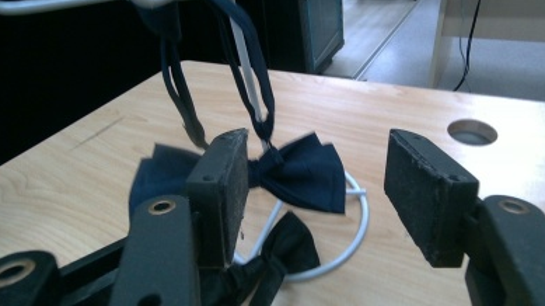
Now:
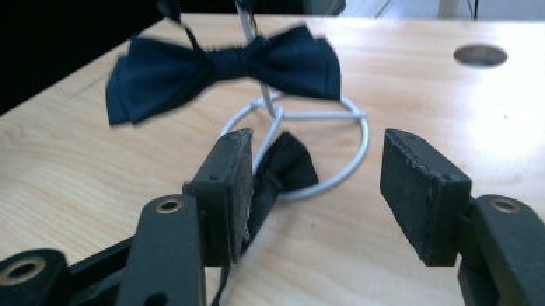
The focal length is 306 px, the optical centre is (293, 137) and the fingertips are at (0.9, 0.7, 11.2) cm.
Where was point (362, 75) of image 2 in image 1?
[361, 145]
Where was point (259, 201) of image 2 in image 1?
[266, 288]
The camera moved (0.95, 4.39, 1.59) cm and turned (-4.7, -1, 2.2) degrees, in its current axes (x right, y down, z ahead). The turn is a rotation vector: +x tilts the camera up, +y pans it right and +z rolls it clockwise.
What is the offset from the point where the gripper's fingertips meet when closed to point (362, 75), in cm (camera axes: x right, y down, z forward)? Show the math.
Same point in image 1: (361, 145)
Lens distortion: small
Without the rotation = (361, 145) rotated by (4.7, 1, -2.2) degrees = (367, 117)
Shift in y = 117 − 75 = 42 px
Pixels from centre = 117 − 137 = -20 px
Depth = (focal length × move down − pixels from centre × move ahead) / shift = (306 × 4.39 − (-20) × 1.59) / 42 = (1343.34 − (-31.8)) / 42 = 1375.14 / 42 = 32.7 cm
Right of the camera = (x − centre x) × depth / focal length = (362 − 293) × 32.7 / 306 = 7.4 cm
Down from the camera = (y − centre y) × depth / focal length = (75 − 137) × 32.7 / 306 = -6.6 cm
From the fingertips = (right, down, depth) − fingertips = (7.4, -6.6, 32.7) − (0.9, 0.7, 11.2) = (6.5, -7.3, 21.5) cm
Between the fingers? no
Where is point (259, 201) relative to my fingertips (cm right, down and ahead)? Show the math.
Same point in image 1: (266, 288)
Lens distortion: small
Without the rotation = (266, 288) rotated by (4.7, 1, -2.2) degrees = (277, 259)
Shift in y = 259 − 201 = 58 px
Pixels from centre = 259 − 137 = 122 px
Depth = (focal length × move down − pixels from centre × move ahead) / shift = (306 × 4.39 − 122 × 1.59) / 58 = (1343.34 − 193.98) / 58 = 1149.36 / 58 = 19.8 cm
Right of the camera = (x − centre x) × depth / focal length = (259 − 293) × 19.8 / 306 = -2.2 cm
Down from the camera = (y − centre y) × depth / focal length = (201 − 137) × 19.8 / 306 = 4.1 cm
From the fingertips = (right, down, depth) − fingertips = (-2.2, 4.1, 19.8) − (0.9, 0.7, 11.2) = (-3.1, 3.4, 8.6) cm
Between the fingers? no
